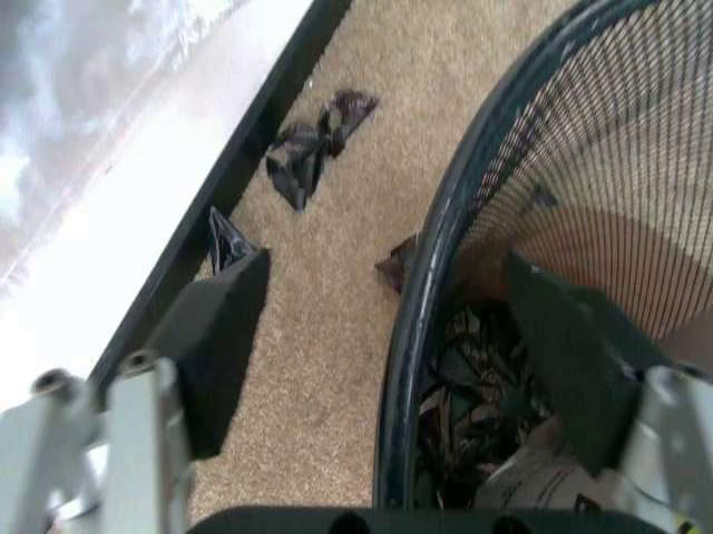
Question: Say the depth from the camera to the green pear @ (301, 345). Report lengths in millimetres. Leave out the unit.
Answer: no green pear visible

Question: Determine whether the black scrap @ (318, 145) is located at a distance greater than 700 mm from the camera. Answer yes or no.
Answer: no

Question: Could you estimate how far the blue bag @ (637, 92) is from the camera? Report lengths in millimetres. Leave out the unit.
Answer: not in this picture

